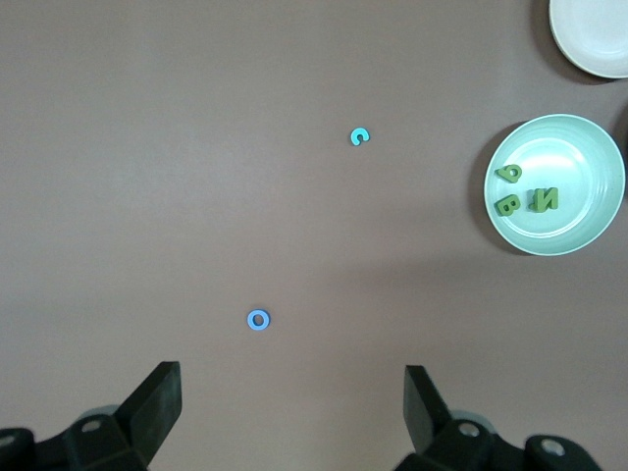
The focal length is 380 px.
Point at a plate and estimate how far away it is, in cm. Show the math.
Pixel: (554, 182)
Edge pixels: (503, 236), (606, 132)
Size in the image = √((606 - 503)² + (236 - 132)²) = 146 px
Real size ≈ 19.7 cm
Depth = focal length · real size / size in the image = 380 · 19.7 / 146 = 51.3 cm
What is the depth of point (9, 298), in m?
0.58
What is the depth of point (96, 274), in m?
0.58
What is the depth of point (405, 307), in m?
0.58
